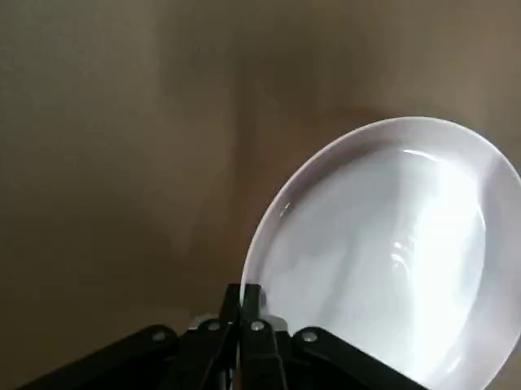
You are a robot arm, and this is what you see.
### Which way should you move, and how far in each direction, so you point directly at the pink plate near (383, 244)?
right 3.0 inches, then up 0.9 inches

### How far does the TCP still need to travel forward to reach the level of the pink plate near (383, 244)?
0.9 inches

